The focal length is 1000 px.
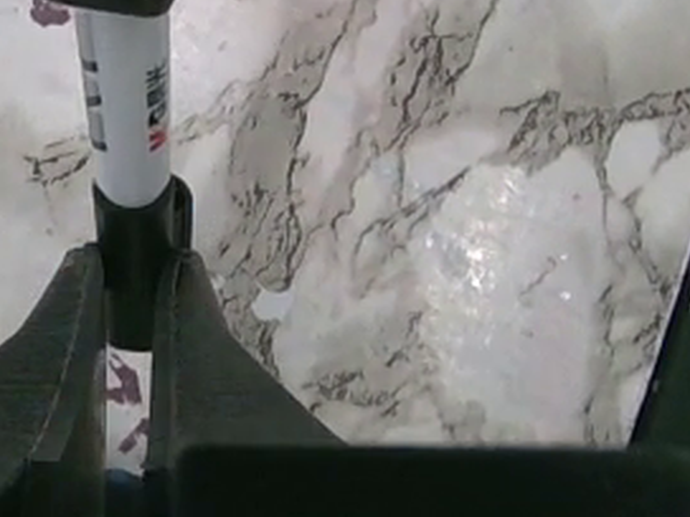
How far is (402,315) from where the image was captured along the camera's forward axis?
201 millimetres

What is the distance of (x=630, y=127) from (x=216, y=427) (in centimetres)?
15.3

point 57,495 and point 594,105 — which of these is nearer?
point 57,495

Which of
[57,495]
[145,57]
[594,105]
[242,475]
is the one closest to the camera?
[242,475]

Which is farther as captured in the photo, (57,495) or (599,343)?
(599,343)

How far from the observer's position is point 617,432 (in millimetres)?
204

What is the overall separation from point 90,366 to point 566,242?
130 millimetres

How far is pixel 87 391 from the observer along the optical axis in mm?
94

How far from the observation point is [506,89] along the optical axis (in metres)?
0.212

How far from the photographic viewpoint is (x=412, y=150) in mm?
206

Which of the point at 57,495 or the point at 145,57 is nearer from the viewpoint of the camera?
the point at 57,495

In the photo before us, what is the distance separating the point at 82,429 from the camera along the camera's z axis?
0.288ft

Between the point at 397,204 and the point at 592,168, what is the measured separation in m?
0.041

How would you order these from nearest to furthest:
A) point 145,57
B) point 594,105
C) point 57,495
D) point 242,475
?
point 242,475, point 57,495, point 145,57, point 594,105

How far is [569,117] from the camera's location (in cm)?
21.3

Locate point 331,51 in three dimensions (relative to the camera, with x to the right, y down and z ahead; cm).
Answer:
(-0.3, -4.3, 20.6)

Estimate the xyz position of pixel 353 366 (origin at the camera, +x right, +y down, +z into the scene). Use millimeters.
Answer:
(1, 20, 197)

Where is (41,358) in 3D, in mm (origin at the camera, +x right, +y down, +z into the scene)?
(-31, 10, 100)

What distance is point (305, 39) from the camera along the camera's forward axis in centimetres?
20.6

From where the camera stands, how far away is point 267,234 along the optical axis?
0.651 feet

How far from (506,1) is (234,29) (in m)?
0.058

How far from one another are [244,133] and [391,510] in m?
0.171
